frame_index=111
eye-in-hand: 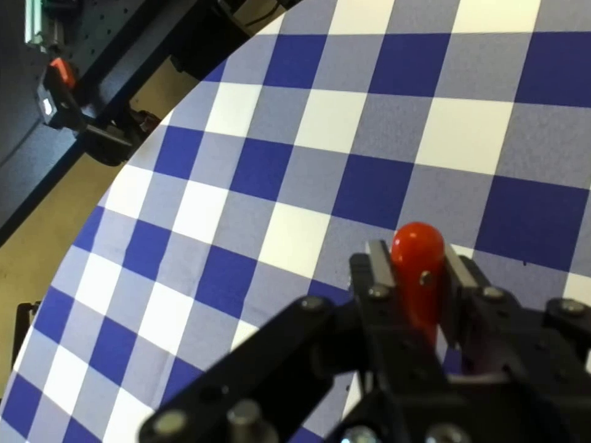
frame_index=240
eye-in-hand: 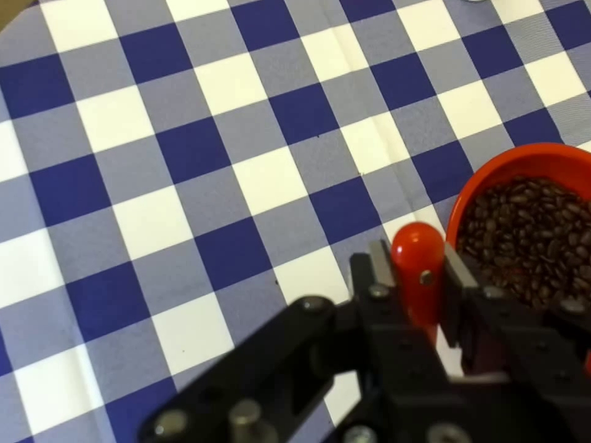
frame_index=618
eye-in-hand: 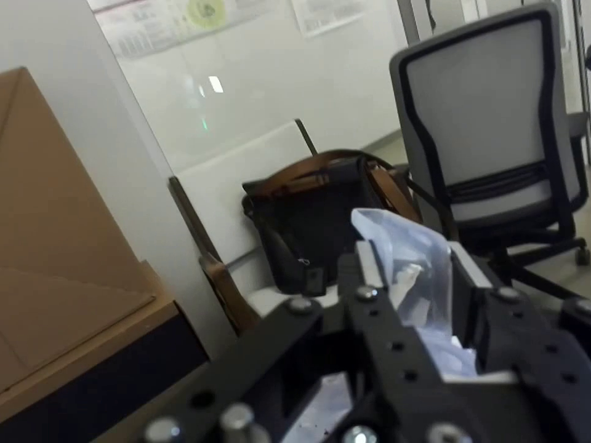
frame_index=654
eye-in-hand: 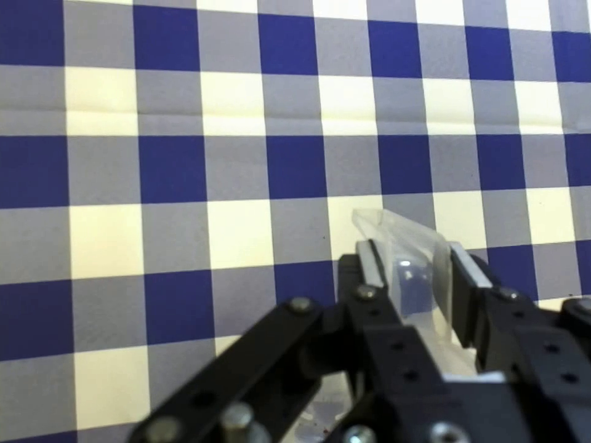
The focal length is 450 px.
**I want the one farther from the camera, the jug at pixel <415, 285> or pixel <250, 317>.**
pixel <250, 317>

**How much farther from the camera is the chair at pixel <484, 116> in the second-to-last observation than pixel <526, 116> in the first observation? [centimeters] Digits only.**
97.0

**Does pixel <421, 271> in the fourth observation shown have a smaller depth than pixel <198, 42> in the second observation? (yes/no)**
Yes

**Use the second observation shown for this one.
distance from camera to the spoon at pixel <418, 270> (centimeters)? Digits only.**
15.0

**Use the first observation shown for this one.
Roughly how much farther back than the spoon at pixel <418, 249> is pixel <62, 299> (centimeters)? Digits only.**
25.7

